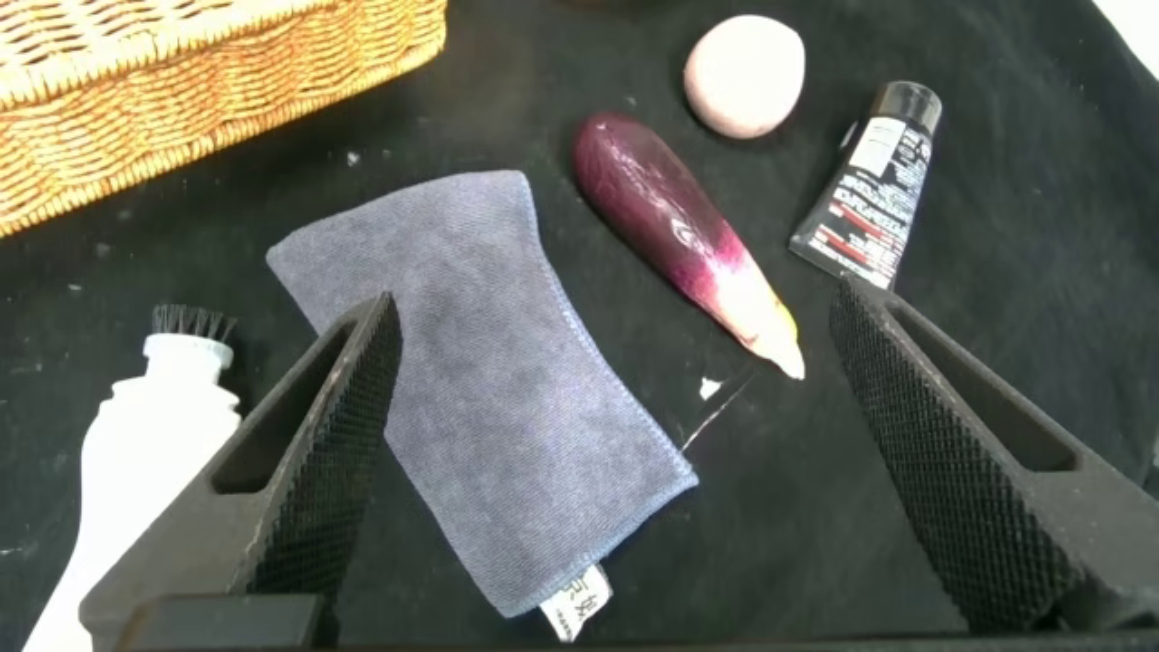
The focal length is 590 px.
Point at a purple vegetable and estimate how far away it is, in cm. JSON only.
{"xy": [638, 183], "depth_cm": 28.0}
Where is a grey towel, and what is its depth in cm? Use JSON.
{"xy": [540, 460], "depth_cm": 23.0}
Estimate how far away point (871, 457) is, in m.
0.32
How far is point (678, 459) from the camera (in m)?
0.26
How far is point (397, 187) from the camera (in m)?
0.27
